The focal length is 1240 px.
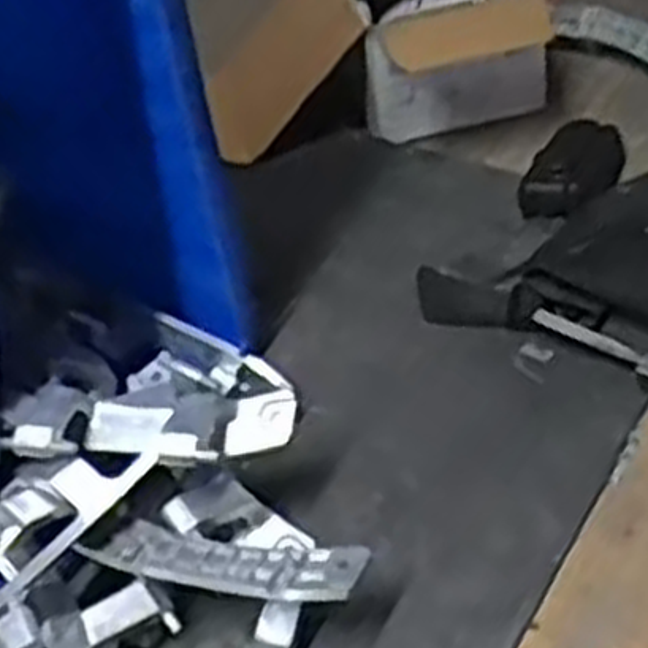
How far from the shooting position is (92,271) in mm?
770

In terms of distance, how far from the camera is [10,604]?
0.56 m

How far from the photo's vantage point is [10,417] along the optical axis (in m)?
0.63

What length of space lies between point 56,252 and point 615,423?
0.35 metres

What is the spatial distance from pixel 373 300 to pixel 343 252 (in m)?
0.06

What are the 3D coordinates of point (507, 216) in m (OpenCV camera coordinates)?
(0.127, -0.074, 0.851)

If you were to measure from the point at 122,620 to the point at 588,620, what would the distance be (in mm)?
220

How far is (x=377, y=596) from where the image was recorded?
0.62 m

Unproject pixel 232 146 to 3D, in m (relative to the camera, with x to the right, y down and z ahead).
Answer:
(-0.067, -0.131, 0.940)

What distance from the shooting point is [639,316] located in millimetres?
716

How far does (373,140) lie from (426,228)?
0.331ft

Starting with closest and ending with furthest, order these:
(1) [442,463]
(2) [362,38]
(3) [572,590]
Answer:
(3) [572,590]
(1) [442,463]
(2) [362,38]

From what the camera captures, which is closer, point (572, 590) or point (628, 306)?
point (572, 590)

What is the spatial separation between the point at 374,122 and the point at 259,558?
43.9cm

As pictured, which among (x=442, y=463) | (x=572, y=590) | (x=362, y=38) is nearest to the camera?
(x=572, y=590)

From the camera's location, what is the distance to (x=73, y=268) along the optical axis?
30.58 inches

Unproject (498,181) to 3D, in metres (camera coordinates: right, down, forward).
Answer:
(0.126, -0.103, 0.897)

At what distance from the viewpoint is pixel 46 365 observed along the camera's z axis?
0.68 meters

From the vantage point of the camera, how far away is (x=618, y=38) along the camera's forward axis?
0.97 m

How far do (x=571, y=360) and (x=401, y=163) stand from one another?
256mm

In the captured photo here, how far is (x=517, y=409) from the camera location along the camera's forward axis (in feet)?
2.33

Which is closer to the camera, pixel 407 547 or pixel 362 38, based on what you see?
pixel 407 547
